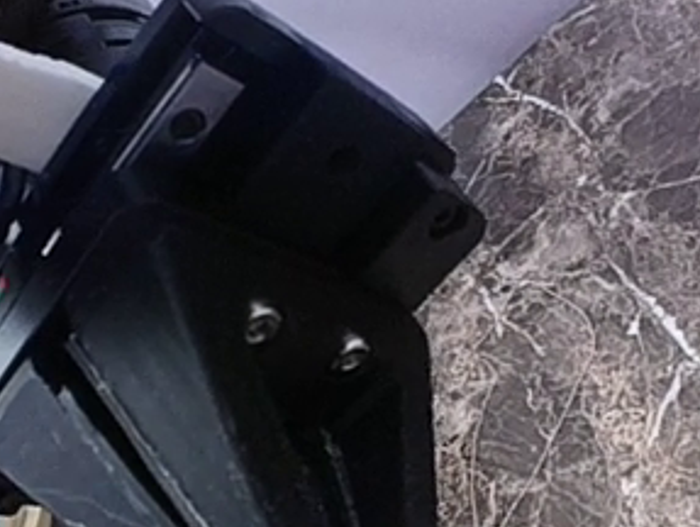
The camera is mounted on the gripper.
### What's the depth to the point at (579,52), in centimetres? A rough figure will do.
Approximately 56 centimetres

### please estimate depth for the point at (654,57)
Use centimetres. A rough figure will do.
Approximately 49 centimetres

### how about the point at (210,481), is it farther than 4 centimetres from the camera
Yes

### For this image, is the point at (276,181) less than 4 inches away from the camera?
No

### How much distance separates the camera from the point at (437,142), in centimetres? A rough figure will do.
Approximately 14 centimetres

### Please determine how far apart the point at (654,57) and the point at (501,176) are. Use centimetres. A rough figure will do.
Approximately 13 centimetres

